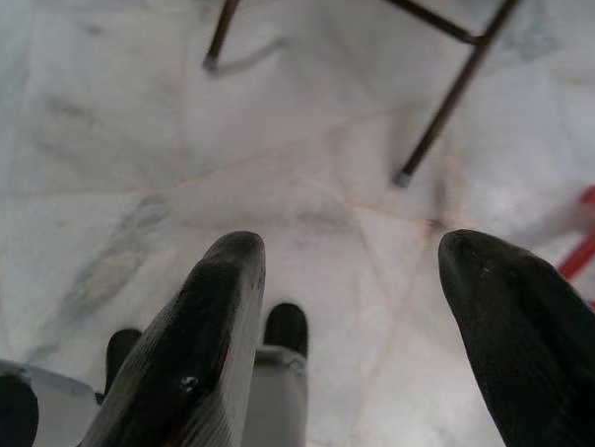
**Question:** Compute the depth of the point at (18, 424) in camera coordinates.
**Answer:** Approx. 28.5 cm.

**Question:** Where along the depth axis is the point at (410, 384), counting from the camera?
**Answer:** Approx. 64.1 cm.

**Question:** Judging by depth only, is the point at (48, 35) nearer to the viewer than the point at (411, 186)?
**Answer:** Nope.

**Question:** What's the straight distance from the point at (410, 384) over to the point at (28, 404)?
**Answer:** Approx. 52.8 cm.

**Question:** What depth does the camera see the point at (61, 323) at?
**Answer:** Approx. 68.0 cm.

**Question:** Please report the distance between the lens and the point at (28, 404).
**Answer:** Approx. 29.8 cm.

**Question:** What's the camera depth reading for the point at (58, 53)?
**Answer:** Approx. 80.1 cm.

